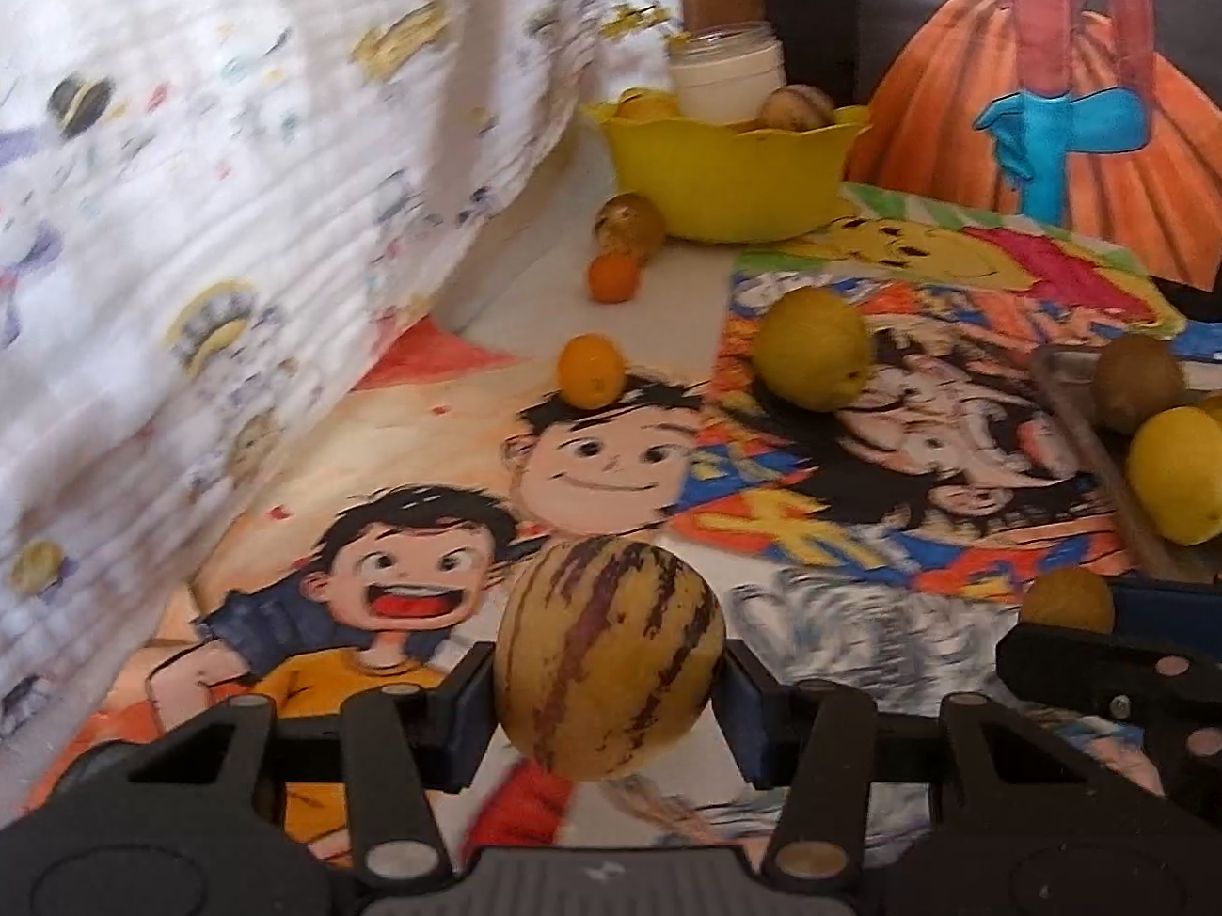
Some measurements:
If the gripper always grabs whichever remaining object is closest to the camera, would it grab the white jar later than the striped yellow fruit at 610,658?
Yes.
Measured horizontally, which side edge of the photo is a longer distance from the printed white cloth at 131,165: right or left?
Right.
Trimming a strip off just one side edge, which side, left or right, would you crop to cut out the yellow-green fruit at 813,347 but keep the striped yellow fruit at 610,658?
Right.
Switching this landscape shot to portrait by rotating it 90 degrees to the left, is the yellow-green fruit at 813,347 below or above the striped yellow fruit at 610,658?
Above.
